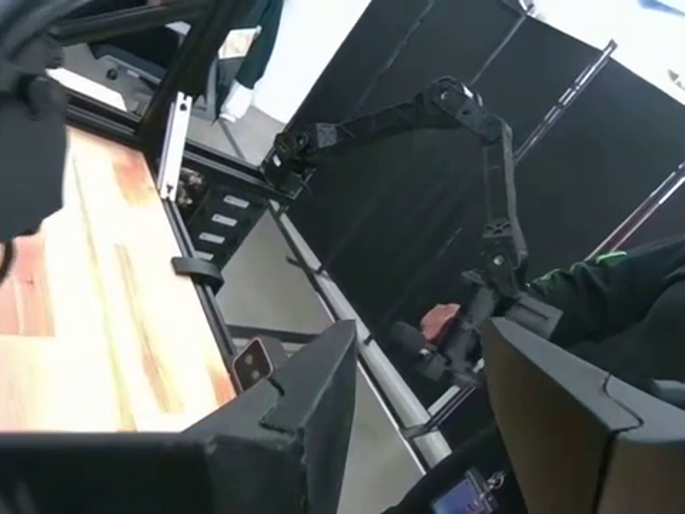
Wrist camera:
the surface at [557, 426] camera range - 7.0 centimeters
the surface at [19, 34] or the surface at [77, 194] nearer camera - the surface at [19, 34]
camera range to the surface at [408, 54] - 247.7 centimeters
farther of the surface at [411, 90] and the surface at [602, 437] - the surface at [411, 90]
real distance the surface at [471, 24] to the surface at [408, 54] - 38.5 centimeters
distance camera to the surface at [471, 24] - 220.5 centimeters
